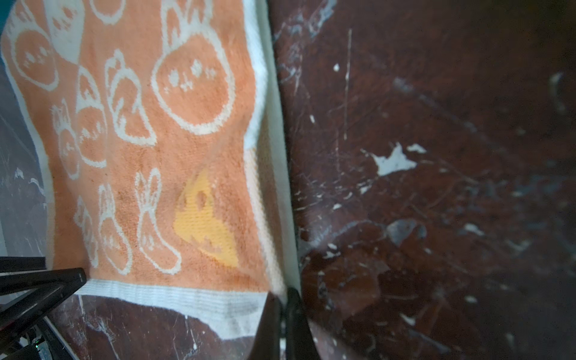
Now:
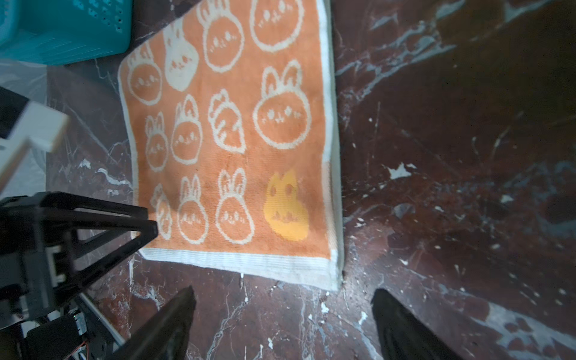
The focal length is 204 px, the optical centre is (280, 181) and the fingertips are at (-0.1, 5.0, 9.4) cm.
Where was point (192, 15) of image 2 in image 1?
out of view
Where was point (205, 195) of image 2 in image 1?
[121, 209]
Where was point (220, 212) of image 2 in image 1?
[141, 232]
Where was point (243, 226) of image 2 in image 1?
[164, 253]
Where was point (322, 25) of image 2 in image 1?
out of view
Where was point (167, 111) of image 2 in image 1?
[68, 96]
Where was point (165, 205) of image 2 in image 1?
[89, 222]
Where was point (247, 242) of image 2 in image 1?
[177, 271]
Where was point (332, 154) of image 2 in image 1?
[266, 136]
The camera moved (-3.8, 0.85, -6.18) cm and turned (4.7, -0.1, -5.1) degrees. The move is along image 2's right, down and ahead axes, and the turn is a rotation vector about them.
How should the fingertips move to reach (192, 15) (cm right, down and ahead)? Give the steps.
Match in image 1: out of view, so can't triangulate
Depth by eye ≈ 19.8 cm
Right of the camera ≈ -8.6 cm
Down from the camera ≈ -15.1 cm
From the fingertips = (right, down, depth) − fingertips = (-8.6, -15.1, 19.8) − (-0.1, 5.0, 9.4) = (-8.5, -20.1, 10.4) cm
Between the fingers? no
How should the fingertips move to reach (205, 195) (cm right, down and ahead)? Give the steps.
Match in image 1: (121, 209)
Lens distortion: small
Without the rotation = (121, 209) rotated by (-4.7, 0.1, 5.1) degrees = (117, 212)
Parallax in x = 117 − 205 = -88 px
Pixels from centre = 117 − 280 = -163 px
Depth = (focal length × move right − pixels from centre × move ahead) / parallax = (204 × (-3.8) − (-163) × (-6.18)) / (-88) = (-775.2 − 1007.34) / (-88) = -1782.54 / (-88) = 20.3 cm
Right of the camera = (x − centre x) × depth / focal length = (205 − 280) × 20.3 / 204 = -7.5 cm
Down from the camera = (y − centre y) × depth / focal length = (195 − 181) × 20.3 / 204 = 1.4 cm
From the fingertips = (right, down, depth) − fingertips = (-7.5, 1.4, 20.3) − (-0.1, 5.0, 9.4) = (-7.4, -3.6, 10.9) cm
Between the fingers? no
